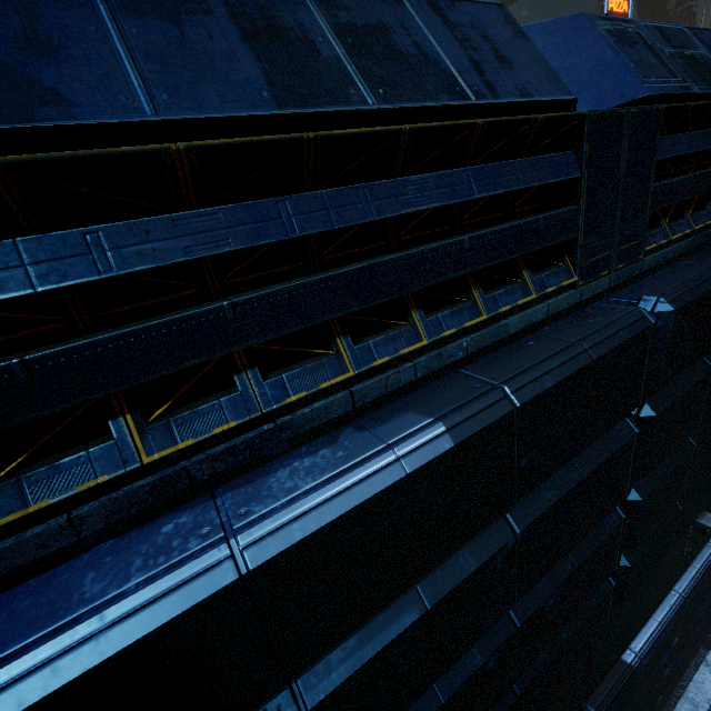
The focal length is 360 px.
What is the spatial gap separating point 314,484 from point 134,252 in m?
1.12

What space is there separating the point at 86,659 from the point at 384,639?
1.34 meters

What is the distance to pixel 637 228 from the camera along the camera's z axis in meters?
2.95

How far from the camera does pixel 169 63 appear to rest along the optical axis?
1354 mm

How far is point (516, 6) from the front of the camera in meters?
15.0

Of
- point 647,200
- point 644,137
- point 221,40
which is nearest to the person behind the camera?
point 221,40

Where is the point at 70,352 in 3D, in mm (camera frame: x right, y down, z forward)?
(-975, -10, 1217)

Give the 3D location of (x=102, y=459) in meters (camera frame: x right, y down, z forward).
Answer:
(-0.97, 0.40, 1.36)

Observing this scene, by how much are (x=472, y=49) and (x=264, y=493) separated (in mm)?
2718

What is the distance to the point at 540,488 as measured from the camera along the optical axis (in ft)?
8.04

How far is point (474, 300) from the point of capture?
2.24m

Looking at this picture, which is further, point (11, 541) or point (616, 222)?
point (616, 222)

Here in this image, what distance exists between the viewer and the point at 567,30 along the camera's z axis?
2.89 metres

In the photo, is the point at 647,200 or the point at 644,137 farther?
the point at 647,200

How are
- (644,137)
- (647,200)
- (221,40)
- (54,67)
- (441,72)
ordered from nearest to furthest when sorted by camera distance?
(54,67)
(221,40)
(441,72)
(644,137)
(647,200)

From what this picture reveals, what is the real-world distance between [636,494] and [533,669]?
183cm

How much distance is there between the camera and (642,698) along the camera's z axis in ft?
19.7

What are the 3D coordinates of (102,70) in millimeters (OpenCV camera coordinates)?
(-887, -1000, 1248)

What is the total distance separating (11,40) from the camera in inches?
46.4

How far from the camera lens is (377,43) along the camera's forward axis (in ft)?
6.02

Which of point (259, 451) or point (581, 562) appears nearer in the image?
point (259, 451)

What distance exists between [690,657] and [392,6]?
12616mm

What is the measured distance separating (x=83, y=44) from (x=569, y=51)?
340cm
